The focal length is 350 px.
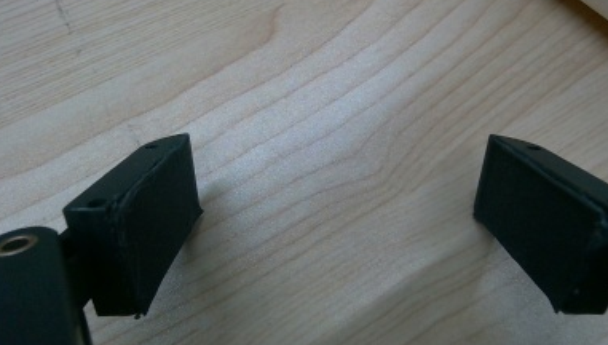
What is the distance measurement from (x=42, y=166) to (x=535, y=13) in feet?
0.637

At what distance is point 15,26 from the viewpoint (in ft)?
0.443

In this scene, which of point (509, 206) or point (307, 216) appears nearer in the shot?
point (509, 206)

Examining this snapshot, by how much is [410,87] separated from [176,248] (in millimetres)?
95

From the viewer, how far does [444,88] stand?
125mm

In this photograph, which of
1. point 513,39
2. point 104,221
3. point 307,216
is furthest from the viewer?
point 513,39

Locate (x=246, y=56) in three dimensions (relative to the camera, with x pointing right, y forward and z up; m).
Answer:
(-0.021, 0.130, 0.043)

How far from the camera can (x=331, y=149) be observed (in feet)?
0.386

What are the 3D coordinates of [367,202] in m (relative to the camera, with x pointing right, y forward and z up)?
(0.021, 0.112, -0.010)

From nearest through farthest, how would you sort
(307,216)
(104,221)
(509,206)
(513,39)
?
(104,221) → (509,206) → (307,216) → (513,39)

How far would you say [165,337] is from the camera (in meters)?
0.099

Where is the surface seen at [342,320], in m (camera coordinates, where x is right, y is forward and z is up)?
(0.011, 0.100, -0.043)

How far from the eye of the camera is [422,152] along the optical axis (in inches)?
4.61

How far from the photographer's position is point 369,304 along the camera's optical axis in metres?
0.101

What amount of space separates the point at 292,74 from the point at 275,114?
0.69 inches

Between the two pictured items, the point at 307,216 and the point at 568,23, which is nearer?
the point at 307,216

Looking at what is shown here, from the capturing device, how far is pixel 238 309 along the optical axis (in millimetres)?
101

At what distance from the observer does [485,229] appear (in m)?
0.108

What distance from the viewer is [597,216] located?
0.203 ft

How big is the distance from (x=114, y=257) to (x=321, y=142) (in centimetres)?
7.2

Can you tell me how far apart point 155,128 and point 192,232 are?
4.0 cm

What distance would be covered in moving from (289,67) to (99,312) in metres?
0.095
